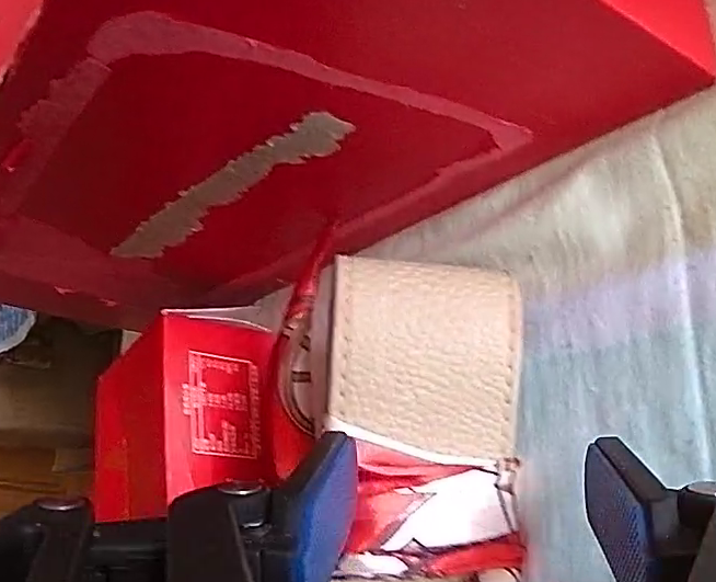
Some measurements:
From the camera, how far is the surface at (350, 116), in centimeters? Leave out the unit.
21.0
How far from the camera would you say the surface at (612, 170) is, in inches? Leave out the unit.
8.0
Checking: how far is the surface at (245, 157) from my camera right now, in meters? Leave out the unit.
0.233
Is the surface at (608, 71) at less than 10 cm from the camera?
no
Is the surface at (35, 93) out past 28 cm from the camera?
no
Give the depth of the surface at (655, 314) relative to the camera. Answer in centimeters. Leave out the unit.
18.4
